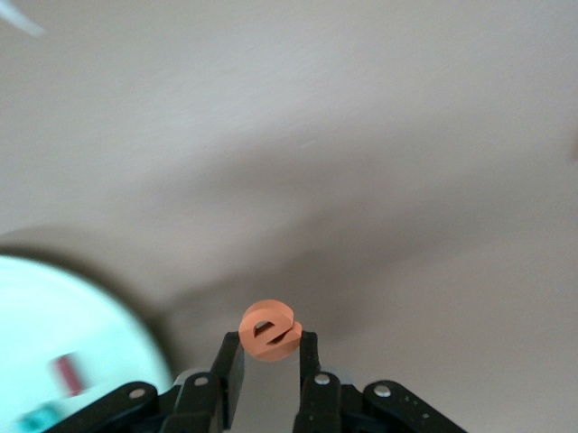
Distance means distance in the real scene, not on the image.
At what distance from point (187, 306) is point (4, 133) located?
144mm

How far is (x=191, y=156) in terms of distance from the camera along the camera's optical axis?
8.13 inches

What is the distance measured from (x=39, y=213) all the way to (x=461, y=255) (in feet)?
0.877

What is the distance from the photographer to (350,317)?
0.781 ft

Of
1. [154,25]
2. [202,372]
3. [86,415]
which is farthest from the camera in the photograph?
[154,25]

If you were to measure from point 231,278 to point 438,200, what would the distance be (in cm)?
14.2

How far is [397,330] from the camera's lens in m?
0.243

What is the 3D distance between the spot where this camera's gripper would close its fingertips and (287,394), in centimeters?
10.4

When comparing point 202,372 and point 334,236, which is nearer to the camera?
point 202,372

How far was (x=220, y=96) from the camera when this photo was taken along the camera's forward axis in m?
0.200

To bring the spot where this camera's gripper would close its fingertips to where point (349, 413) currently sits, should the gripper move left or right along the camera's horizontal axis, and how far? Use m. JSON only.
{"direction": "right", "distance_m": 0.028}

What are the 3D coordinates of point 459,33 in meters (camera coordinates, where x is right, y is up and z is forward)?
(0.097, 0.109, 0.202)

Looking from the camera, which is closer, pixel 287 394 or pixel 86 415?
pixel 86 415

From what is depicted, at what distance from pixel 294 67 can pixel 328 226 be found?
0.318 ft

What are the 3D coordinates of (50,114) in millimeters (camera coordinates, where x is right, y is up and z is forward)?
(-136, 60, 195)

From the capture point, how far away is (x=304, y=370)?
12.7cm

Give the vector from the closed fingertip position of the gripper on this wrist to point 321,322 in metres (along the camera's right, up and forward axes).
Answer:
(0.030, -0.007, 0.073)

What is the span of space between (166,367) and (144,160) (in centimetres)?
13.8

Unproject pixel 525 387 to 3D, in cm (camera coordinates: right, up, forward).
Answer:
(17.6, -12.6, 26.2)

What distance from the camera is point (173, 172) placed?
0.208 metres

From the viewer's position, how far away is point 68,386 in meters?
0.227

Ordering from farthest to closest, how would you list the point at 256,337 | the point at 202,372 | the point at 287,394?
1. the point at 287,394
2. the point at 256,337
3. the point at 202,372

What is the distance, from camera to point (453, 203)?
22.5 cm

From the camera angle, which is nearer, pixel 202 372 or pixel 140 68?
pixel 202 372

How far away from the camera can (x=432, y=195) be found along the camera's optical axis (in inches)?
8.76

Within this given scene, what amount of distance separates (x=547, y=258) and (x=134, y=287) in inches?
10.92

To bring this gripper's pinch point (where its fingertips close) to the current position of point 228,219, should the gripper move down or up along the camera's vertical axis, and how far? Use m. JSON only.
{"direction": "up", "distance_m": 0.063}
